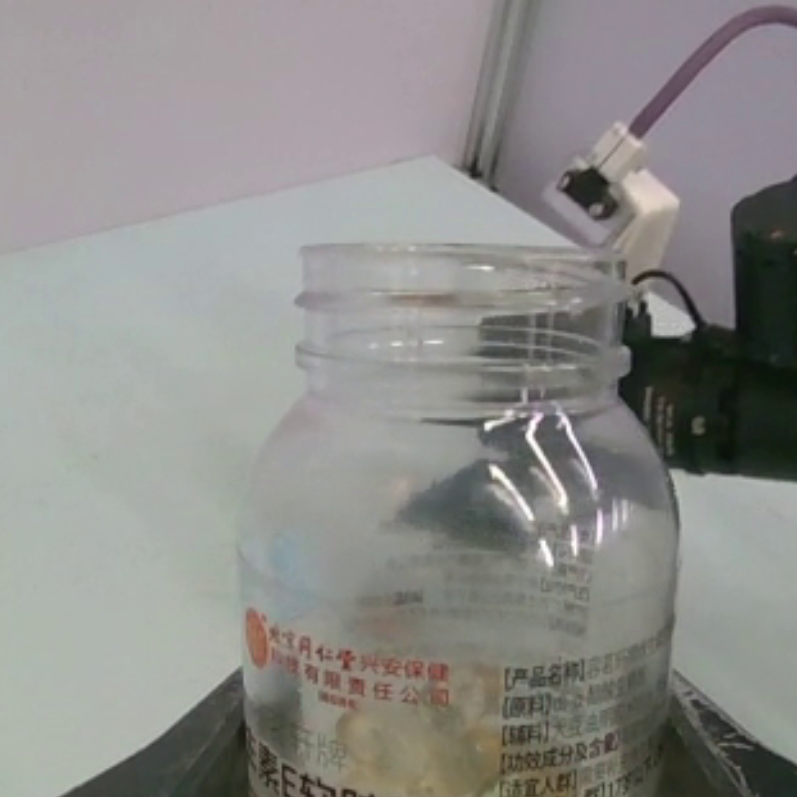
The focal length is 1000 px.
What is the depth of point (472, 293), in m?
0.096
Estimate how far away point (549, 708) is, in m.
0.101
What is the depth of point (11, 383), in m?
0.632
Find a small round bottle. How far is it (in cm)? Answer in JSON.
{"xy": [460, 524], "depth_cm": 9.7}
